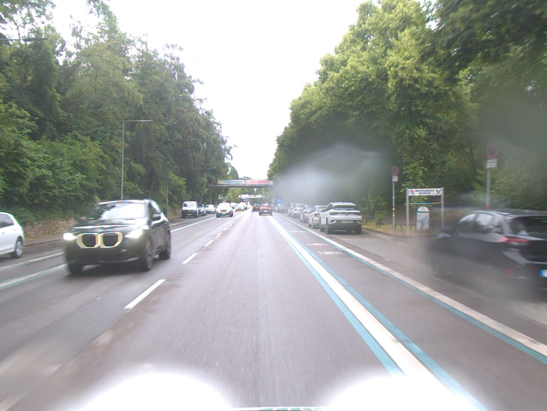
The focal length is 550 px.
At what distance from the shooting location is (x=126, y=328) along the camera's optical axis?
22.3 ft

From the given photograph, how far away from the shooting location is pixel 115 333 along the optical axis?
6.57 metres

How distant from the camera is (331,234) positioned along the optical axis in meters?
28.3

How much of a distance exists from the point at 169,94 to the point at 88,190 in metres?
20.7

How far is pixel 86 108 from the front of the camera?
137ft

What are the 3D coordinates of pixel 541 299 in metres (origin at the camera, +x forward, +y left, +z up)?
(9.18, -4.45, -1.49)

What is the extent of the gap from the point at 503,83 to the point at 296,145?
992 inches

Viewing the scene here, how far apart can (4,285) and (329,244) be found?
12.4 m

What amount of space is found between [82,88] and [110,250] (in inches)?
1352

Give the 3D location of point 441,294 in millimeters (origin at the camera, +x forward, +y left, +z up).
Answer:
(9472, -2878, -1453)

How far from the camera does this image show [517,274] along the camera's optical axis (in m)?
8.89

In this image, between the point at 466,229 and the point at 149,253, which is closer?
the point at 466,229

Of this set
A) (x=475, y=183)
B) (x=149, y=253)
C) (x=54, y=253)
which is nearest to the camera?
(x=149, y=253)

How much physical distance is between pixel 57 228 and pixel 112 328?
27.5 metres

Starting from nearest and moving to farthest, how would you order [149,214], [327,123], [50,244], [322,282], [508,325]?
[508,325] → [322,282] → [149,214] → [50,244] → [327,123]

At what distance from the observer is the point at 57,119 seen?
38.0 m

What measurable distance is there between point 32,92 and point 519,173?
29495 mm

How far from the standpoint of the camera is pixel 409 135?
26201 mm

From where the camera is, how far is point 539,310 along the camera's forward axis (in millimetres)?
8261

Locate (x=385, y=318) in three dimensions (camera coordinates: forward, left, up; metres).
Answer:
(7.54, -1.52, -1.47)

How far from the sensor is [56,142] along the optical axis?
37193 mm

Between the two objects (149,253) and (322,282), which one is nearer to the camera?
(322,282)

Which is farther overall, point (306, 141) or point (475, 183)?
point (306, 141)
